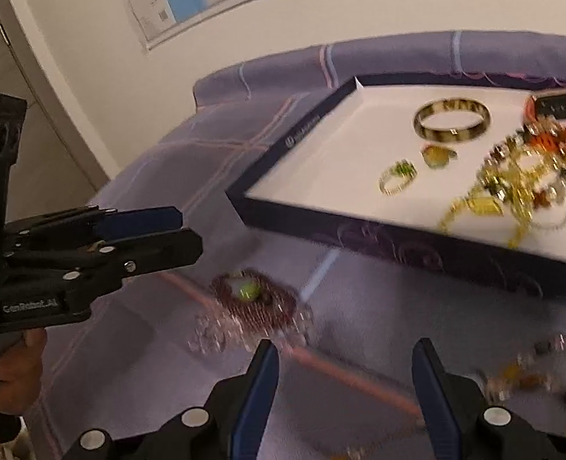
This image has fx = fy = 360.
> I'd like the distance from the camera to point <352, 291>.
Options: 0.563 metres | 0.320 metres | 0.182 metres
0.182 metres
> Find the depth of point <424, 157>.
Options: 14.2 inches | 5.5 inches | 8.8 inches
8.8 inches
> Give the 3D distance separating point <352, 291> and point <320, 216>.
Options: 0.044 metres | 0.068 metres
0.044 metres
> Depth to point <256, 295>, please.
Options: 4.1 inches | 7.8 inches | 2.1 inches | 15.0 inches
7.8 inches
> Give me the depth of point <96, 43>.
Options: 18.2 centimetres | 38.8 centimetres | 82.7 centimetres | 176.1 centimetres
82.7 centimetres
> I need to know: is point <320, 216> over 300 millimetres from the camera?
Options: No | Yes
No
